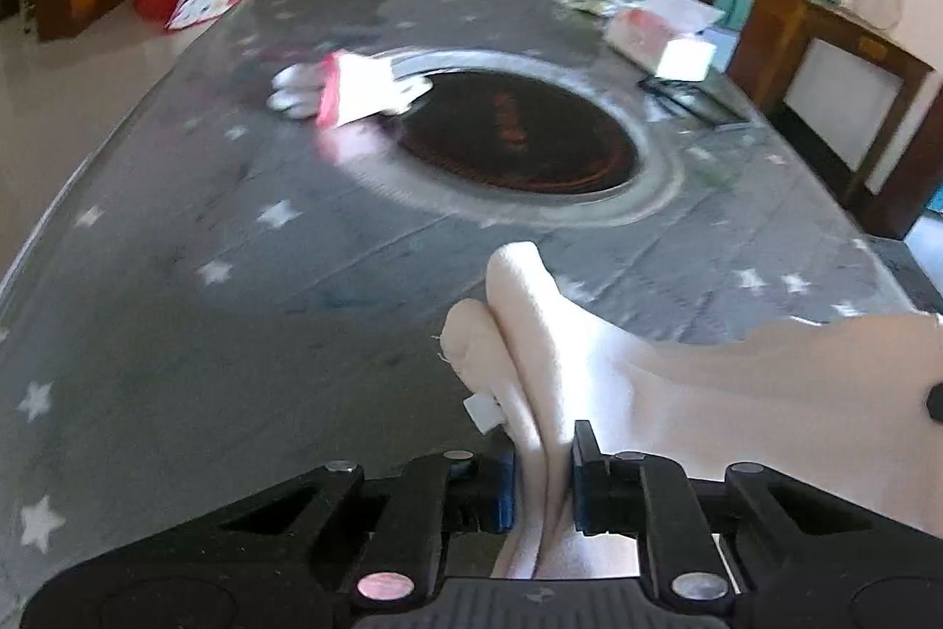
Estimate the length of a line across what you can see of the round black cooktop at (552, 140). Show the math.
Actual size ≈ 19.7 cm
Endpoints: (412, 109), (637, 160)
Size in the image = √((637 - 412)² + (160 - 109)²) = 231 px
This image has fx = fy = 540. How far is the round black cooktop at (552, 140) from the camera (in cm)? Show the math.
Distance from the camera = focal length × actual size / size in the image = 540 × 19.7 / 231 = 46.1 cm
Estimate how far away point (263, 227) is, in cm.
28.7
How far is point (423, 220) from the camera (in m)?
0.324
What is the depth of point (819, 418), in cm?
19.8
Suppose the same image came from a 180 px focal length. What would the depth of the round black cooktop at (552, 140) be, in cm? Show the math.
Distance from the camera = focal length × actual size / size in the image = 180 × 19.7 / 231 = 15.4 cm
